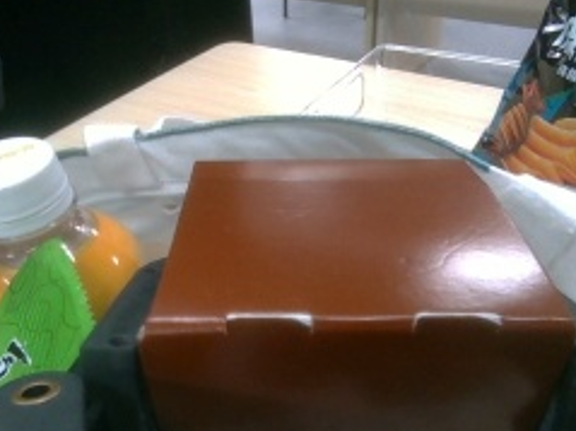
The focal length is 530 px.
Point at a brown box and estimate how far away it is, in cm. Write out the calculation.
Location: (362, 333)
Opposite edges: (143, 351), (569, 351)
Apparent span = 569 − 143 = 426 px
True span ≈ 5.7 cm
Distance = focal length × true span / apparent span = 530 × 5.7 / 426 = 7.1 cm
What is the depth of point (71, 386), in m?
0.067
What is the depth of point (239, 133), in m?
0.200
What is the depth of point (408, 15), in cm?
164.7
